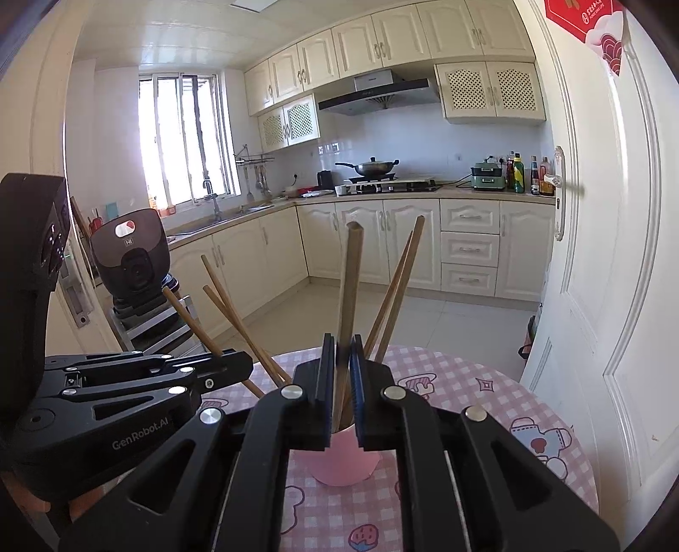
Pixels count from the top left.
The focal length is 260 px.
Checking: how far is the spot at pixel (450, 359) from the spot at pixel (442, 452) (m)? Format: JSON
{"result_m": 0.335}

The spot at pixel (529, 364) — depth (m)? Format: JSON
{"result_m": 0.690}

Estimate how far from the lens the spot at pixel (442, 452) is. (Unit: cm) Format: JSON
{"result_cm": 5.1}

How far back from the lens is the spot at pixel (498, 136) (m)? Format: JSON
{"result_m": 1.522}

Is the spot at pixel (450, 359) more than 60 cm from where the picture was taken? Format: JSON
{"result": false}

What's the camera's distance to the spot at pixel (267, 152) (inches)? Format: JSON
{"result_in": 96.4}

